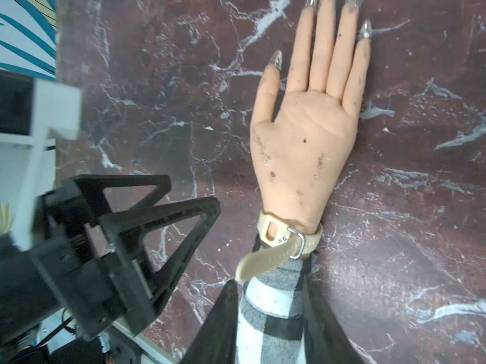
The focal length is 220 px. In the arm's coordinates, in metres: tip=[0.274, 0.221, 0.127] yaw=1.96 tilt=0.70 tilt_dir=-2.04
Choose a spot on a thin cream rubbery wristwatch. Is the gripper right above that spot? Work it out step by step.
Thin cream rubbery wristwatch: at (289, 243)
Spot straight below the gripper: (333, 231)
Gap right in the image ≈ -0.016 m
Gap up in the image ≈ 0.002 m
Image right, in the arm's axes = (cos(yaw), sin(yaw)) = (cos(1.96), sin(1.96)) = (-0.379, 0.925)
Image up, in the arm's axes = (-sin(yaw), cos(yaw)) = (-0.925, -0.379)
Move = gap right × image right + gap up × image up = -0.016 × (-0.379, 0.925) + 0.002 × (-0.925, -0.379) = (0.004, -0.016) m
Goal = tip + move = (0.274, 0.221) + (0.004, -0.016) = (0.278, 0.205) m
Distance to move = √(0.004² + (-0.016)²) = 0.016 m
Lined up (within 0.02 m)? 0.016 < 0.02, so yes
